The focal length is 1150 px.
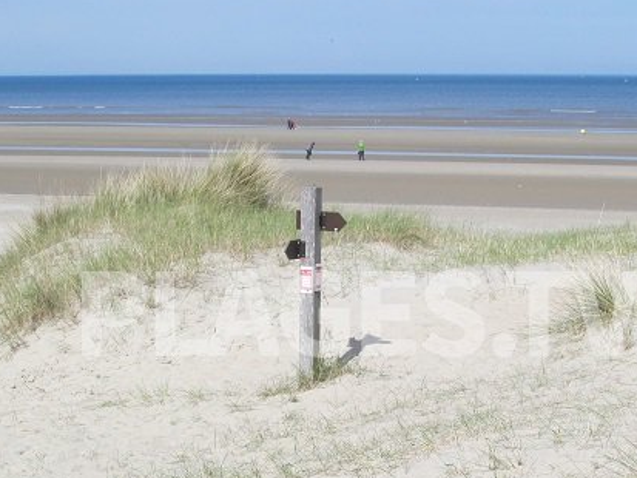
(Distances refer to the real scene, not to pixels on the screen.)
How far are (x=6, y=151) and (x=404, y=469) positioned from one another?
30.4 m

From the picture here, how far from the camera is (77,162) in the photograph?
3033cm

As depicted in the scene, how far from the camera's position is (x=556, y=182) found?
23.5 m

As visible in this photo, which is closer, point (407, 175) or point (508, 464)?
point (508, 464)

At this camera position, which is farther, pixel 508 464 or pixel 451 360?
pixel 451 360

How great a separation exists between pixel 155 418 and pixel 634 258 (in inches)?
160

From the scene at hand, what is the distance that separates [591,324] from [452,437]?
230cm

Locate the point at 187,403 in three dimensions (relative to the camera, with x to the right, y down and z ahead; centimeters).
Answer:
(-91, 114, 797)

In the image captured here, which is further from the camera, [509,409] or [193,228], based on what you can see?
[193,228]

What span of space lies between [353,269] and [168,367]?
2146 mm

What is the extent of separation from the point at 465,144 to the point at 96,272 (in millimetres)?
27630

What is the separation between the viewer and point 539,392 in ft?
22.7

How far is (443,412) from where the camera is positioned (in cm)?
684

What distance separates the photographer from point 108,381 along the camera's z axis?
28.4 ft

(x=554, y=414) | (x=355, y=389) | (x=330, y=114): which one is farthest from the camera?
(x=330, y=114)

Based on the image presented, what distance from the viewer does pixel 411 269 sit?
33.5 ft

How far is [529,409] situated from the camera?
650 cm

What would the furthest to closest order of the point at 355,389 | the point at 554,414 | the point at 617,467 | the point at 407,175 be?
the point at 407,175, the point at 355,389, the point at 554,414, the point at 617,467

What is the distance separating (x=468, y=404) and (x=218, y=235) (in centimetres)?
420

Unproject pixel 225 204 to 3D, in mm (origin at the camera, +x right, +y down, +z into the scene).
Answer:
(-985, -368, 12339)

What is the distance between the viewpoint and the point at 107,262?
32.9 feet

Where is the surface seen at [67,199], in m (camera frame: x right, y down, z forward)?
(-2.88, -0.45, 13.34)

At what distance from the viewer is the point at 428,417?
682cm
